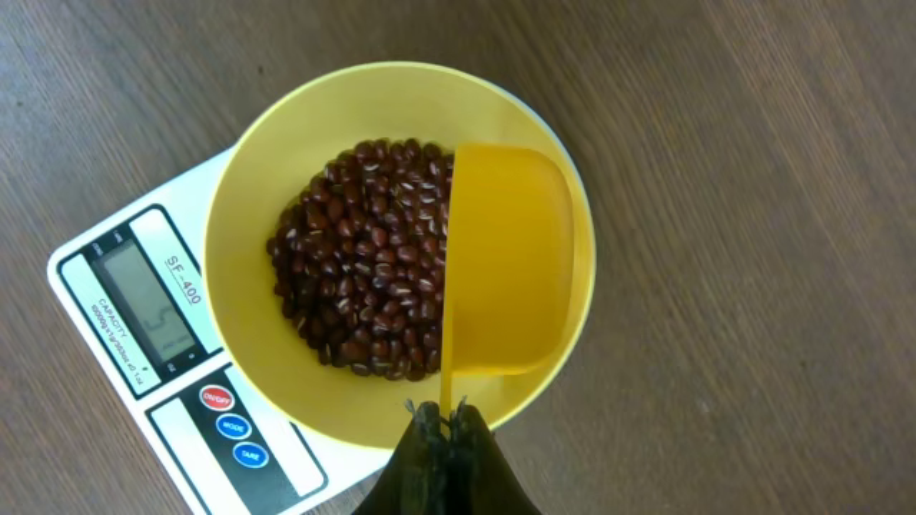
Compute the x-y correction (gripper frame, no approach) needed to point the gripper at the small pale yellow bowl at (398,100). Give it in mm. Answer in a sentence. Jog 19 mm left and 54 mm up.
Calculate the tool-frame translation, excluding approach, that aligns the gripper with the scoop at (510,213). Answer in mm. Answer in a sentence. In the tool frame, pointing the fingers straight at the scoop at (510,213) calls for a shift of 13 mm right and 37 mm up.
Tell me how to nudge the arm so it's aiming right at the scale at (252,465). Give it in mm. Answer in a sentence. Move the gripper 88 mm left and 95 mm down.
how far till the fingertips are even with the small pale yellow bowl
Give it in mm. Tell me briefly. Still 92 mm.
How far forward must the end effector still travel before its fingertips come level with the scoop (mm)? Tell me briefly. Roughly 27 mm.
